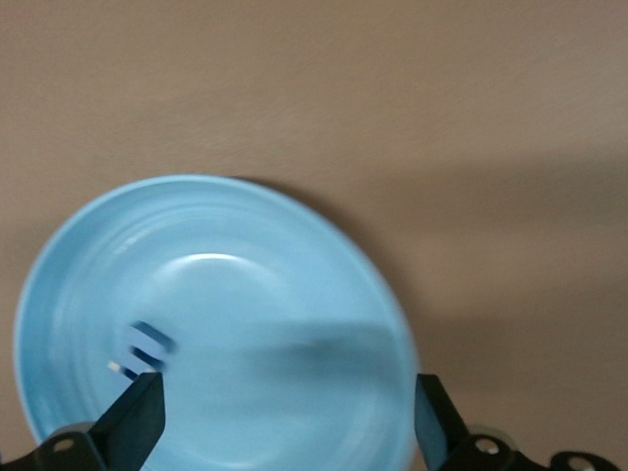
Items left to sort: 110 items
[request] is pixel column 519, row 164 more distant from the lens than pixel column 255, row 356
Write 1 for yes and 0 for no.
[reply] 0
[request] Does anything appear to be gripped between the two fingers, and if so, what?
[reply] Nothing is clearly gripped between the two fingers.
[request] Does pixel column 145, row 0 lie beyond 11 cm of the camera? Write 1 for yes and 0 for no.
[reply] 1
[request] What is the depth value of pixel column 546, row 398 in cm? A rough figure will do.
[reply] 20 cm.
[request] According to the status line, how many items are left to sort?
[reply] 110 items
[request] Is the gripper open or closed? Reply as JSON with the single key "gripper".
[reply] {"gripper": "open"}
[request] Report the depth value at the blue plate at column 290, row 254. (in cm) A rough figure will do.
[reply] 20 cm.
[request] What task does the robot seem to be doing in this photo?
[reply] Possibly handling tableware
